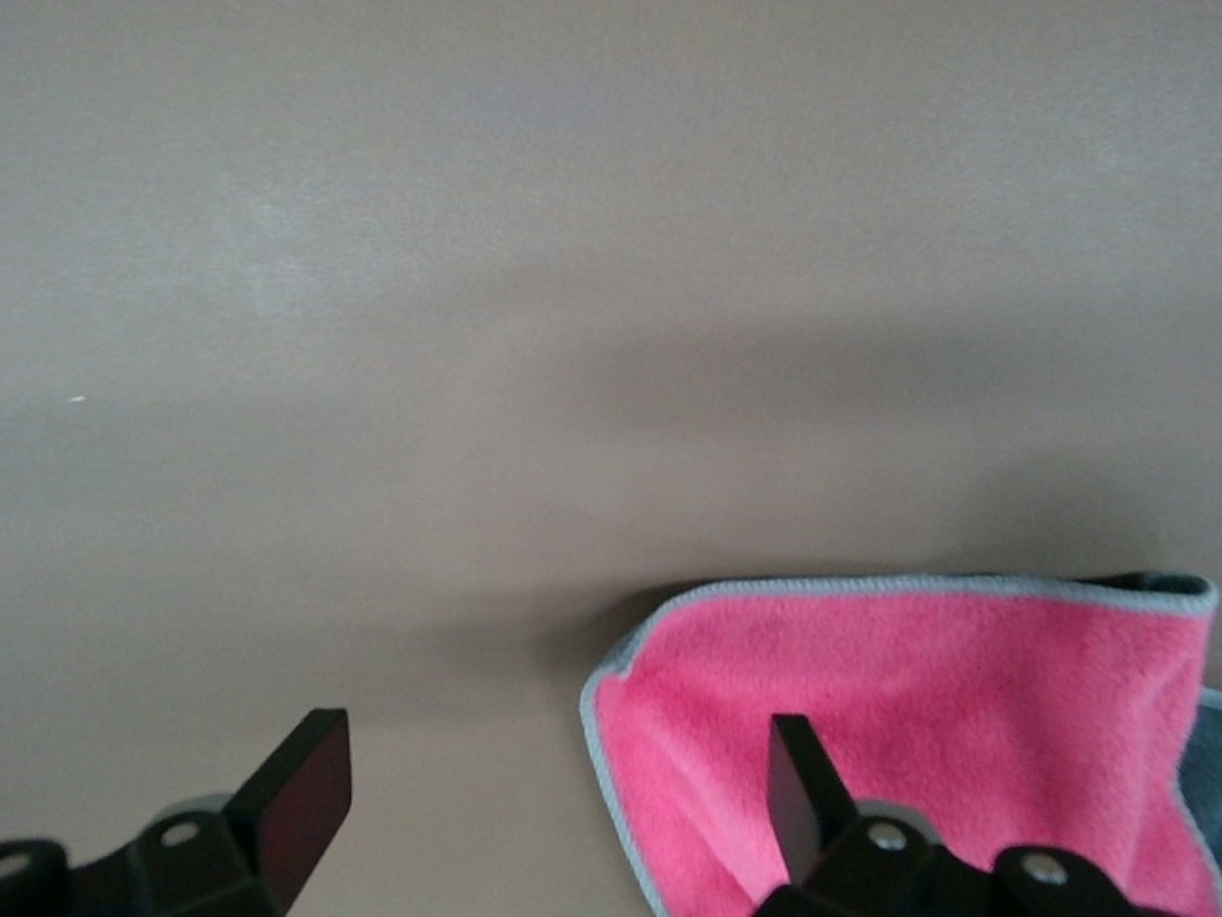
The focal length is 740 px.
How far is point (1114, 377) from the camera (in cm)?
21.7
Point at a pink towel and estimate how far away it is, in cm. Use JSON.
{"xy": [1016, 707], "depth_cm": 22.7}
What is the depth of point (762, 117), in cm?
20.3
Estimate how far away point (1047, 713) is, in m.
0.222
